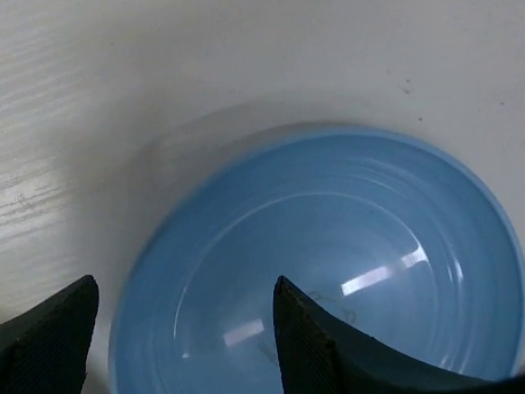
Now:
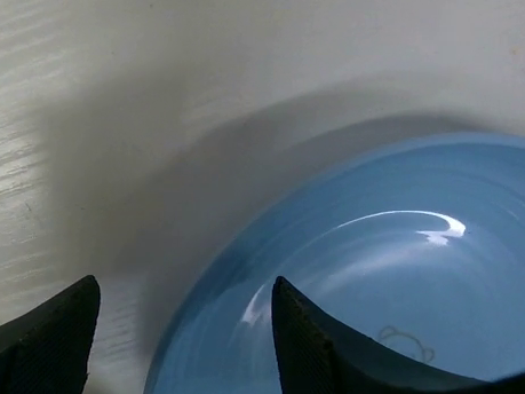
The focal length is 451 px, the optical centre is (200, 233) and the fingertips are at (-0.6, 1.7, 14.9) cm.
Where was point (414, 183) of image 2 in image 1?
[321, 171]
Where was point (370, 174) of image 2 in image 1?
[283, 162]
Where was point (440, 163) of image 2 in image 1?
[340, 155]
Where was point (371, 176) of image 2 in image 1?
[284, 164]
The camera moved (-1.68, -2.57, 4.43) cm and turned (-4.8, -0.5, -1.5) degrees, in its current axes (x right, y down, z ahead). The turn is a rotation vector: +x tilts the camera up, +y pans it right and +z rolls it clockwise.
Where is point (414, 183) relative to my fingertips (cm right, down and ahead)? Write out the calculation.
Same point in image 1: (321, 171)
Lens distortion: small
With the camera's turn undone = (321, 171) rotated by (4.8, 0.5, 1.5) degrees = (329, 135)
Disparity in x = 329 − 414 = -85 px
Pixels from centre = 329 − 200 = 129 px
Depth = (focal length × move right − pixels from centre × move ahead) ÷ disparity = (451 × (-1.68) − 129 × 4.43) ÷ (-85) = (-757.68 − 571.47) ÷ (-85) = -1329.15 ÷ (-85) = 15.6 cm
Right of the camera = (x − centre x) × depth ÷ focal length = (414 − 200) × 15.6 ÷ 451 = 7.4 cm
Down from the camera = (y − centre y) × depth ÷ focal length = (183 − 233) × 15.6 ÷ 451 = -1.7 cm
Offset = (right, down, depth) − fingertips = (7.4, -1.7, 15.6) − (-0.6, 1.7, 14.9) = (8.0, -3.4, 0.7) cm
Would closing now pinch that exact spot? no
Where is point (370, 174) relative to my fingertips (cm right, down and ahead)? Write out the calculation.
Same point in image 1: (283, 162)
Lens distortion: small
With the camera's turn undone = (283, 162) rotated by (4.8, 0.5, 1.5) degrees = (291, 125)
Disparity in x = 291 − 370 = -79 px
Pixels from centre = 291 − 200 = 91 px
Depth = (focal length × move right − pixels from centre × move ahead) ÷ disparity = (451 × (-1.68) − 91 × 4.43) ÷ (-79) = (-757.68 − 403.13) ÷ (-79) = -1160.81 ÷ (-79) = 14.7 cm
Right of the camera = (x − centre x) × depth ÷ focal length = (370 − 200) × 14.7 ÷ 451 = 5.5 cm
Down from the camera = (y − centre y) × depth ÷ focal length = (174 − 233) × 14.7 ÷ 451 = -1.9 cm
Offset = (right, down, depth) − fingertips = (5.5, -1.9, 14.7) − (-0.6, 1.7, 14.9) = (6.1, -3.6, -0.2) cm
Would closing now pinch that exact spot? no
